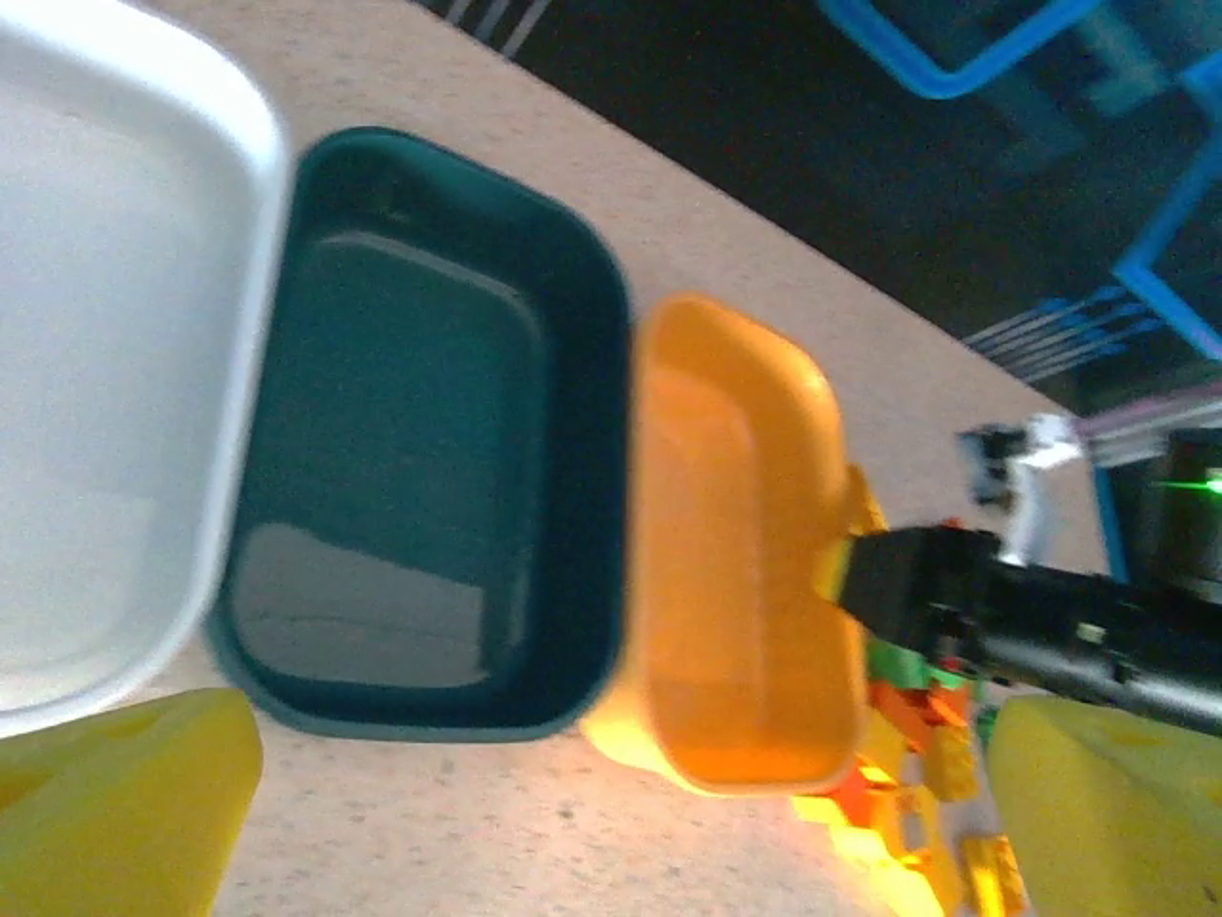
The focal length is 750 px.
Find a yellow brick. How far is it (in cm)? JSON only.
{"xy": [948, 755], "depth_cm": 49.7}
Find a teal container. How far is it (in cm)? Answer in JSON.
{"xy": [422, 591], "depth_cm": 33.4}
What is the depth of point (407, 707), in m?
0.314
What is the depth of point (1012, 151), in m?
0.508
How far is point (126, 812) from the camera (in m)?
0.071
